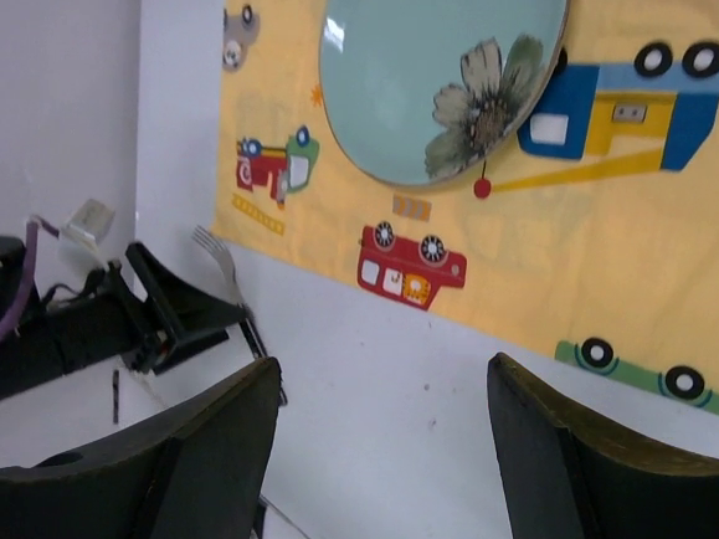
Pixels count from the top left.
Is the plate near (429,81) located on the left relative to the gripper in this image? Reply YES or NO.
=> NO.
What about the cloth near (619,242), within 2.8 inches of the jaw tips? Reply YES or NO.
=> NO.
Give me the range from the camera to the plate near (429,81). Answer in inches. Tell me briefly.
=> From where the picture was taken, the plate near (429,81) is about 12.9 inches away.
